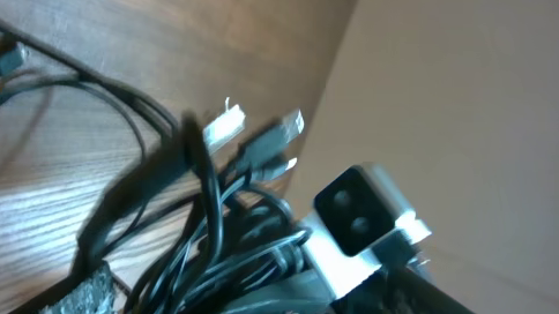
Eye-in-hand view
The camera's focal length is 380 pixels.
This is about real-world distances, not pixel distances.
the spot at (x=329, y=231) / the spot at (x=4, y=109) distance	8.1 inches
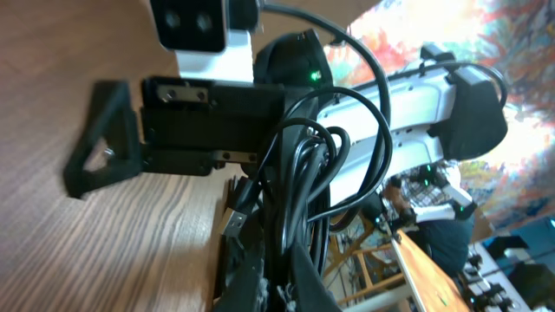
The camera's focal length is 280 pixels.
the spot at (x=120, y=227) / the spot at (x=500, y=159) distance	147.3 inches
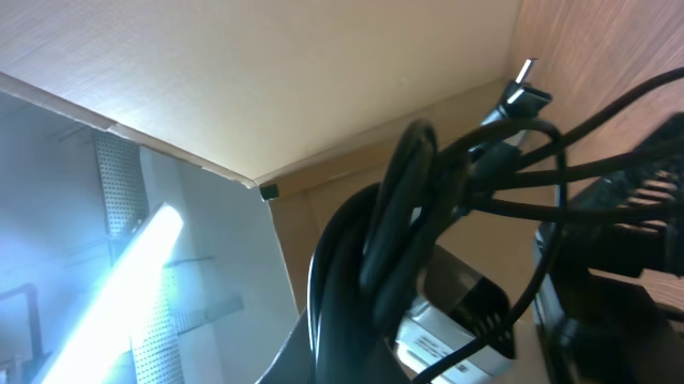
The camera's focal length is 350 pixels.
the spot at (x=140, y=202) / the spot at (x=88, y=260) distance	20.7 inches
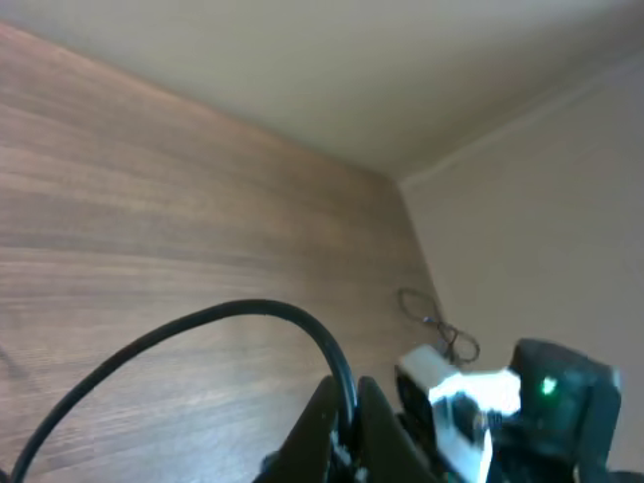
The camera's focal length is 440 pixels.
the spot at (x=545, y=216) / the spot at (x=317, y=450) distance	35.1 inches
